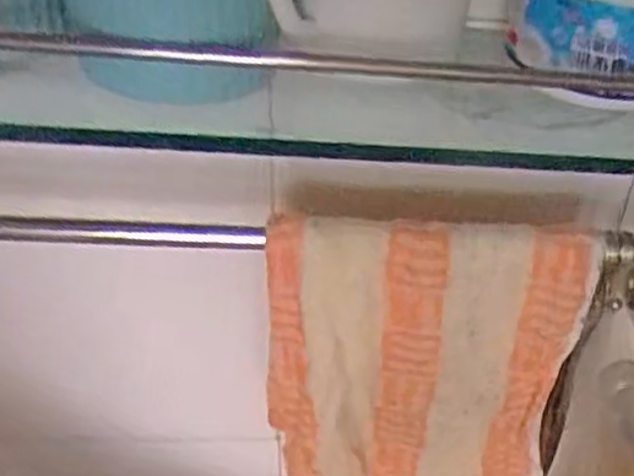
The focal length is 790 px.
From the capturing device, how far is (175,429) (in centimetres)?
55.6

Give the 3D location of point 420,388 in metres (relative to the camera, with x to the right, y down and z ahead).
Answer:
(0.055, 0.081, 0.414)

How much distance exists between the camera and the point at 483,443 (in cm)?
42.8

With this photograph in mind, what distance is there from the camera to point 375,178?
1.387ft

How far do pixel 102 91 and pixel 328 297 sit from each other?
0.133m

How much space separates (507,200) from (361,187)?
8.3 cm

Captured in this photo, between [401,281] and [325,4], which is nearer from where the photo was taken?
[325,4]

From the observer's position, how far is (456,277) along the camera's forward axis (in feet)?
1.226

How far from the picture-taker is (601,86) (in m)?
0.305

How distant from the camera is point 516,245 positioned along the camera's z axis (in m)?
0.366

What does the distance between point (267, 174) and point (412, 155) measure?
0.150 meters

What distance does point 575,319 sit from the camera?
375 millimetres

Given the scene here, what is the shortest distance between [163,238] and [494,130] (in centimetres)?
15.7

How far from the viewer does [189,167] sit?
1.410 feet

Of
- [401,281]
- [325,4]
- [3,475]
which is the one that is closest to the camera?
[325,4]

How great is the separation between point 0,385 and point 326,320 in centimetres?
26.6

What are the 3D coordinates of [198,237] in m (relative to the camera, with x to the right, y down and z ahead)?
(-0.053, 0.001, 0.372)

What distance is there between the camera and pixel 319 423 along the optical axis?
0.407m

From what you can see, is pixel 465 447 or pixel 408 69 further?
pixel 465 447

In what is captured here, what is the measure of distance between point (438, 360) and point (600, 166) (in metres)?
0.151

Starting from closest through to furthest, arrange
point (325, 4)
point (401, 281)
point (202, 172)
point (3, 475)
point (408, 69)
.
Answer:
point (408, 69)
point (325, 4)
point (401, 281)
point (202, 172)
point (3, 475)

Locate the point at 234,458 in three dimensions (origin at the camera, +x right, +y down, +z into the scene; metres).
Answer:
(-0.059, 0.158, 0.560)
